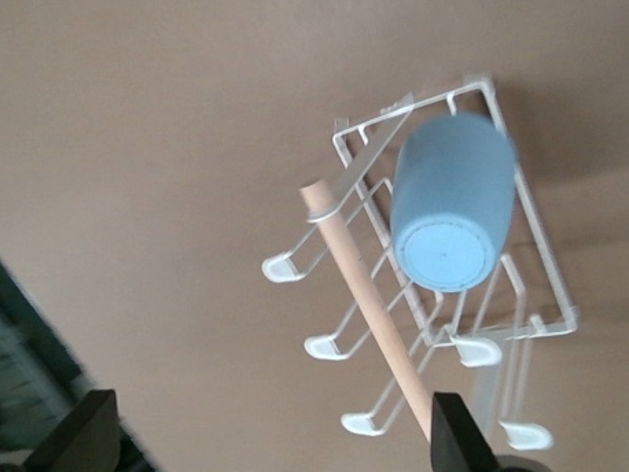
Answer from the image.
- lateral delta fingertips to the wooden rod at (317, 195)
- Probably 1.5 cm right.
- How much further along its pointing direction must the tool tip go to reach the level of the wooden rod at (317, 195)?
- 12.1 cm.
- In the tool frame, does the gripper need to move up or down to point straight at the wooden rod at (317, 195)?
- Go up.
